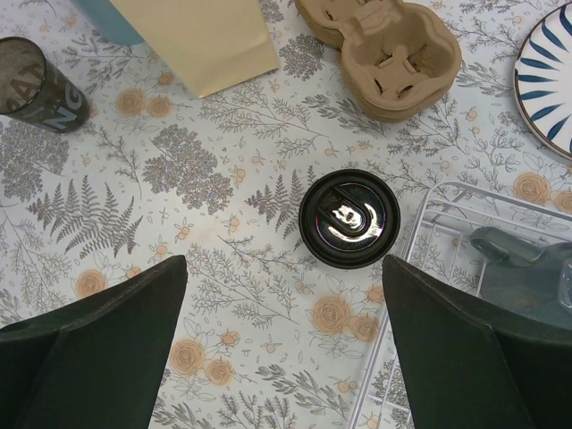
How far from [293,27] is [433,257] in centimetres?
33.3

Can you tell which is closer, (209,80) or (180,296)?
(180,296)

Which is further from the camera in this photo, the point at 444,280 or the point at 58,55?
the point at 58,55

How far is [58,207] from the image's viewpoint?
1.456ft

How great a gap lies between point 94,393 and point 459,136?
431 millimetres

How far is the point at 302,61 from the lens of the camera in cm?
43.9

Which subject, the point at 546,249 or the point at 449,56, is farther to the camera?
the point at 449,56

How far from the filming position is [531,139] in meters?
0.397

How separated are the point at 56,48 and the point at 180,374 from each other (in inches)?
18.24

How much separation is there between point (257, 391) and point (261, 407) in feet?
0.060

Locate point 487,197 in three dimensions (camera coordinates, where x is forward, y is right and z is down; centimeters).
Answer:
(39.3, 22.7, -2.3)

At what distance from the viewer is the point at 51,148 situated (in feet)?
1.498

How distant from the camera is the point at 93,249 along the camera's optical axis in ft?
1.415

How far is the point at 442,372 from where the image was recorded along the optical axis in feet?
0.298

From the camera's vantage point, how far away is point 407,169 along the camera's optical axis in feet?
1.335

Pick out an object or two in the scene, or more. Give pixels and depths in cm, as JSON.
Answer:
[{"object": "blue-patterned plate", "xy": [547, 79], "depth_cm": 39.7}]

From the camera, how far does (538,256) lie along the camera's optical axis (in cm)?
28.4

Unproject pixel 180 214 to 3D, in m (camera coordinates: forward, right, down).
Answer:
(0.426, -0.128, -0.004)
